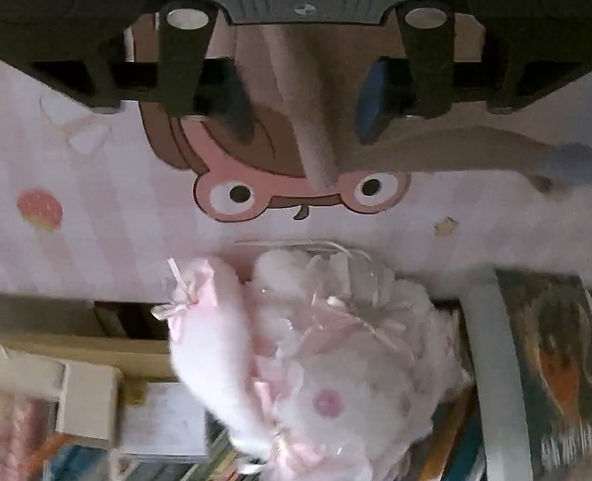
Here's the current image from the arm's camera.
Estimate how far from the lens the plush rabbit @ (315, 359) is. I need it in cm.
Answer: ~24 centimetres
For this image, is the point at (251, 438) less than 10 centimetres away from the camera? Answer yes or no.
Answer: no
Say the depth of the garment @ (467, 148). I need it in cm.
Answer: ~23 centimetres
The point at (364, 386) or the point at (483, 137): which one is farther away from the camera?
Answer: the point at (364, 386)
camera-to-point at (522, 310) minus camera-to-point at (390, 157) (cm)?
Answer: ~9 centimetres
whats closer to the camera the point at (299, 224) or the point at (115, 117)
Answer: the point at (115, 117)
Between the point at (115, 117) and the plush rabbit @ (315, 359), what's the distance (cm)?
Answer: ~19 centimetres
